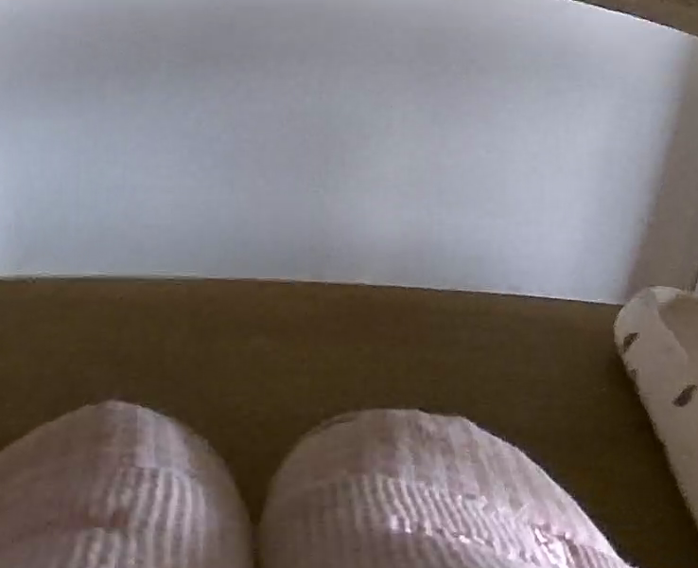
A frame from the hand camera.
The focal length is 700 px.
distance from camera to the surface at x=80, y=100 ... 40.1 cm
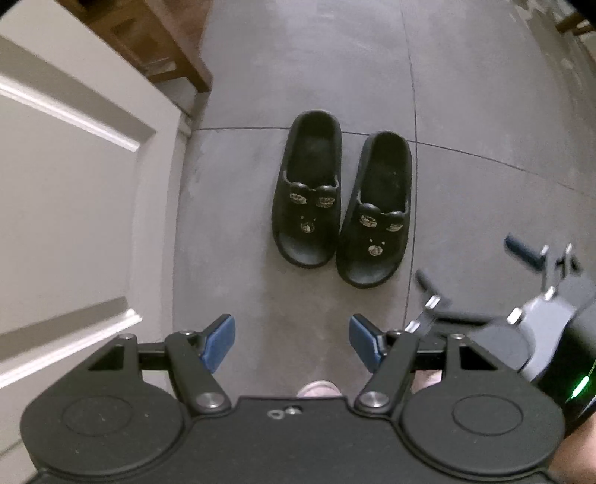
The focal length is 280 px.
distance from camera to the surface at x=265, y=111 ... 43.2 cm
